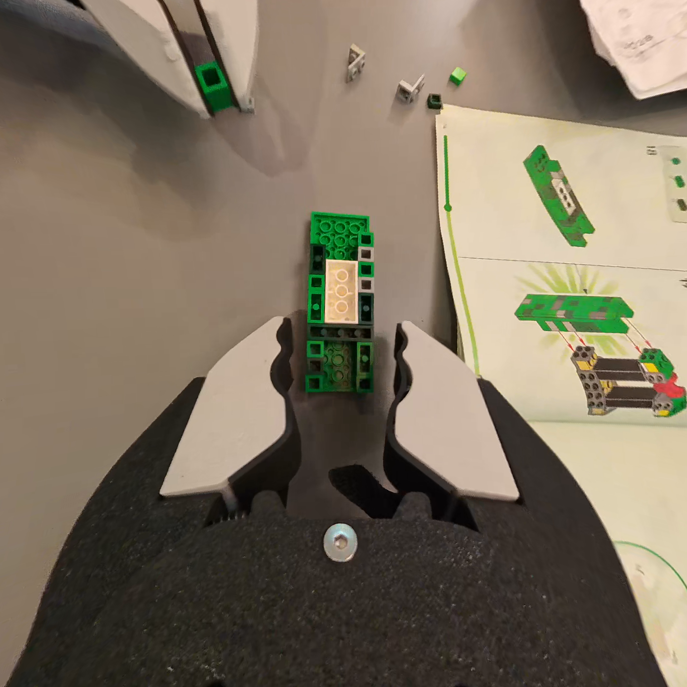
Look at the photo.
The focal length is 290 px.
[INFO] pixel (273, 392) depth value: 85 mm.
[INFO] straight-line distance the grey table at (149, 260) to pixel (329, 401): 120 mm.
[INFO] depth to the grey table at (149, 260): 151 mm.
